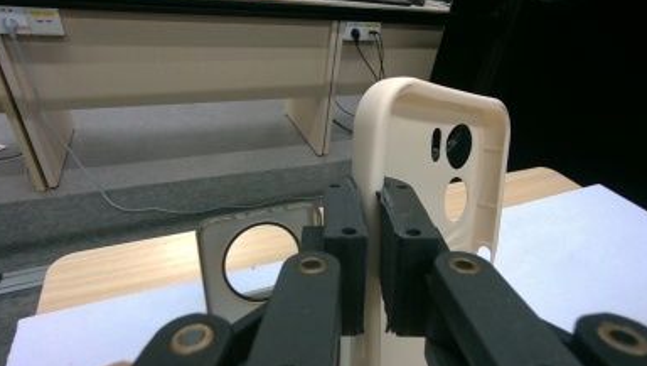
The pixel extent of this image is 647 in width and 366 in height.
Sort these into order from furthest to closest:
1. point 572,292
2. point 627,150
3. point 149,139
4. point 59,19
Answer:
point 149,139, point 59,19, point 627,150, point 572,292

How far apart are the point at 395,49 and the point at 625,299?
4.893 feet

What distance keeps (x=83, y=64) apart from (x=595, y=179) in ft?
5.85

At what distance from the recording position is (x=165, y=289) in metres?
0.36

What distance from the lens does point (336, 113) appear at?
2334 millimetres

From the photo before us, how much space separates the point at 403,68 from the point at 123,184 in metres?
1.38

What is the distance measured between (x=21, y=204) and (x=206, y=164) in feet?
2.34

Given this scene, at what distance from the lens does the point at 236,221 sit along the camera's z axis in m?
0.23

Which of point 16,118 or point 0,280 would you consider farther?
point 16,118

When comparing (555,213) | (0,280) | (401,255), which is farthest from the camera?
(0,280)

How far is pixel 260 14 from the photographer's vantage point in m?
1.28

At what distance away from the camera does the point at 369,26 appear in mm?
1570

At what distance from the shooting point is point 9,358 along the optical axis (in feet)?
0.95

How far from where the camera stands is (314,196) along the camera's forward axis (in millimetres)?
1638

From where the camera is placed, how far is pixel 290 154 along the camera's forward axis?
6.275ft

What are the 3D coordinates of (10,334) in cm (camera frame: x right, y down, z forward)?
(-83.7, 40.6, 100.3)

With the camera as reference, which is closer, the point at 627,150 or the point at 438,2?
the point at 627,150

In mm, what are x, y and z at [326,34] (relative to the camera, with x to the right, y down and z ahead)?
(11, -636, 1564)

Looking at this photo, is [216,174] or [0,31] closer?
[0,31]

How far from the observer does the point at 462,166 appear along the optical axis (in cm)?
20.3

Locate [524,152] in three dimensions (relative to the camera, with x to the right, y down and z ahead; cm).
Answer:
(74.8, -11.3, 132.9)

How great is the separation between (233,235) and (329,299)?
17.5cm

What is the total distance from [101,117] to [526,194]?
2.21 metres
